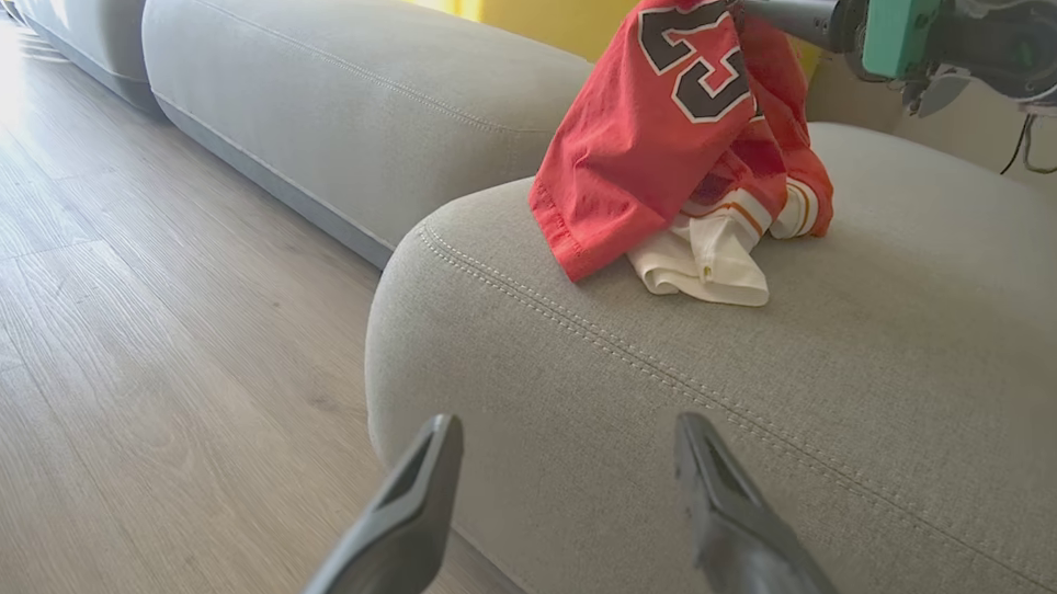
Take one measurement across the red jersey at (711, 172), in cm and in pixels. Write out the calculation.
True size ≈ 21.9 cm
Endpoints: (579, 93), (818, 236)
Size in pixels = sqrt((818 - 579)^2 + (236 - 93)^2) = 279 px
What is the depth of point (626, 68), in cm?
34.4
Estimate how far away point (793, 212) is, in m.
0.399
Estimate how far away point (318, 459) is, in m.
0.628
